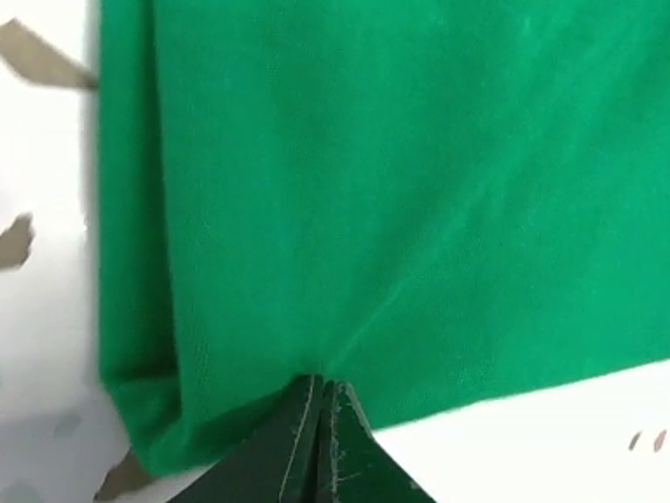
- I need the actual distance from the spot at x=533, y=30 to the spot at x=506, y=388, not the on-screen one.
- ~0.100 m
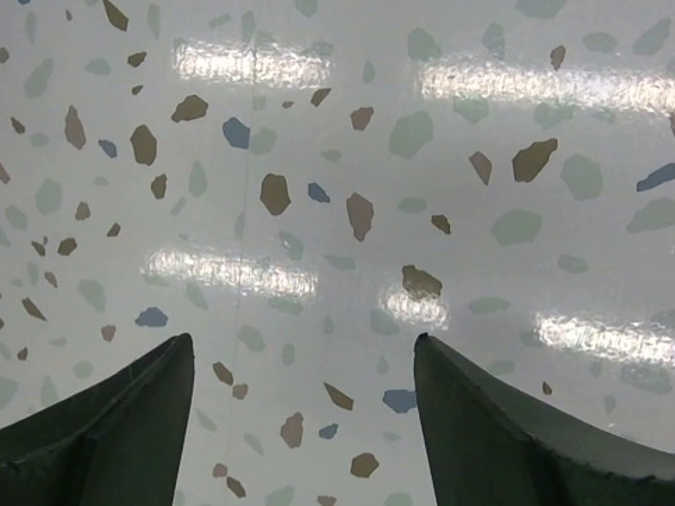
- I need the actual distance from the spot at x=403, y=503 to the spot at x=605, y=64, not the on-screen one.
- ~0.213 m
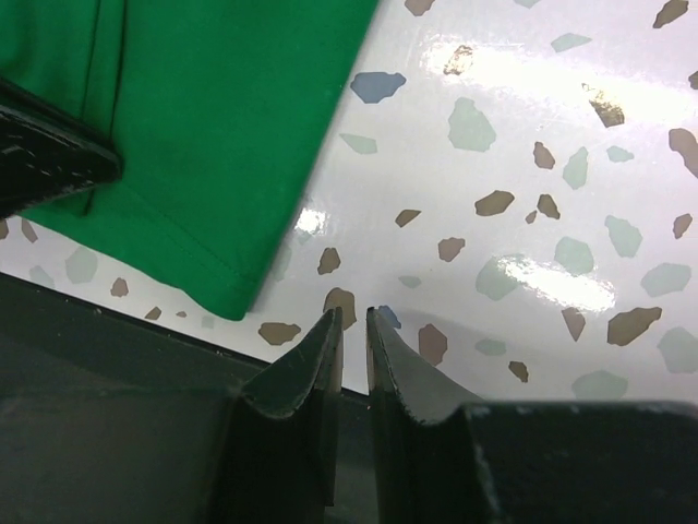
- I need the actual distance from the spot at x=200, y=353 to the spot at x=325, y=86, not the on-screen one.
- ~0.129 m
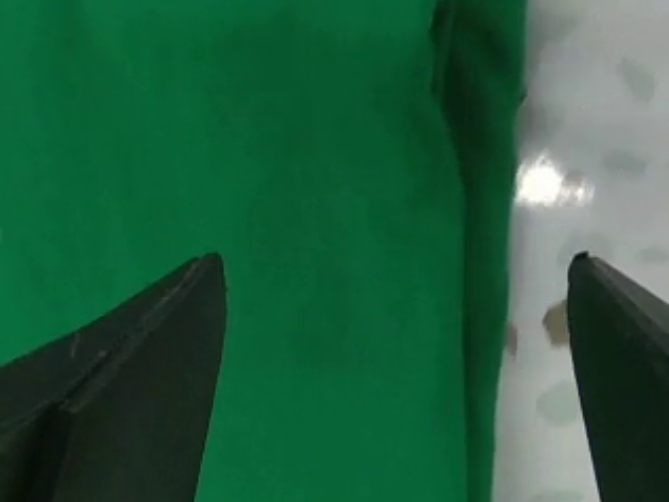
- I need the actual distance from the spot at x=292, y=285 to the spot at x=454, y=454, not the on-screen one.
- ~0.067 m
